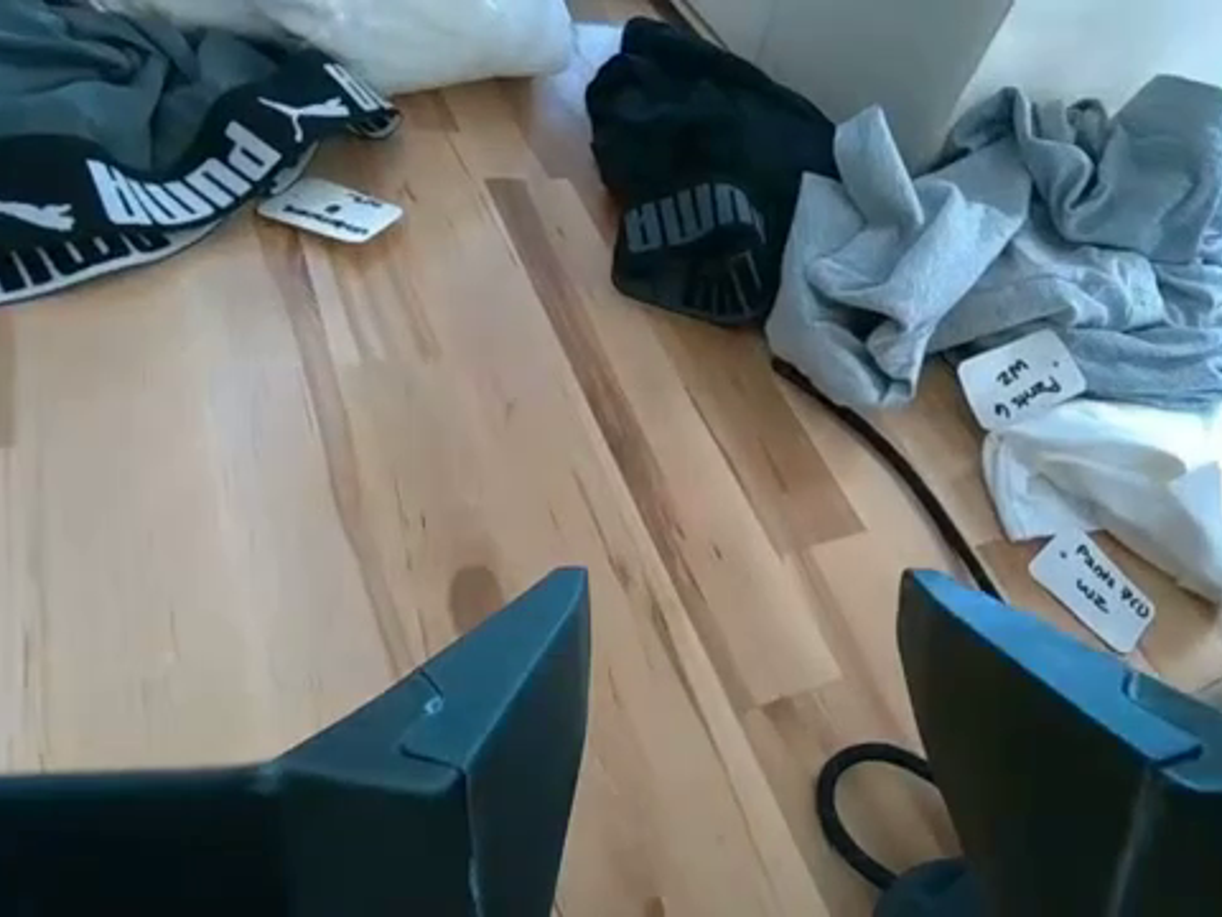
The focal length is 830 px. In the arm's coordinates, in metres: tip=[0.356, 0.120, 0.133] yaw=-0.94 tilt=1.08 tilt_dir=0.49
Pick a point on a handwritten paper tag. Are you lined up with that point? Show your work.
Handwritten paper tag: at (1022, 378)
Spot straight below the gripper: (585, 875)
Error right in the picture ~ 0.178 m
Error up in the picture ~ 0.212 m
Picture right, in the arm's axes = (cos(yaw), sin(yaw)) = (cos(-0.94), sin(-0.94)) = (0.590, -0.808)
Picture up, in the arm's axes = (-sin(yaw), cos(yaw)) = (0.808, 0.590)
Move = error right * picture right + error up * picture up = 0.178 * (0.590, -0.808) + 0.212 * (0.808, 0.590) = (0.276, -0.019) m
Target = tip + move = (0.356, 0.120) + (0.276, -0.019) = (0.632, 0.101) m
Distance to move = sqrt(0.276**2 + (-0.019)**2) = 0.277 m
Lined up (within 0.02 m)? 0.277 >= 0.02, so no
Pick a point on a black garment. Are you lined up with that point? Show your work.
Black garment: at (706, 143)
Spot straight below the gripper: (585, 875)
Error right in the picture ~ 0.026 m
Error up in the picture ~ 0.303 m
Picture right, in the arm's axes = (cos(yaw), sin(yaw)) = (cos(-0.94), sin(-0.94)) = (0.590, -0.808)
Picture up, in the arm's axes = (-sin(yaw), cos(yaw)) = (0.808, 0.590)
Move = error right * picture right + error up * picture up = 0.026 * (0.590, -0.808) + 0.303 * (0.808, 0.590) = (0.260, 0.158) m
Target = tip + move = (0.356, 0.120) + (0.260, 0.158) = (0.616, 0.278) m
Distance to move = sqrt(0.260**2 + 0.158**2) = 0.304 m
Lined up (within 0.02 m)? 0.304 >= 0.02, so no
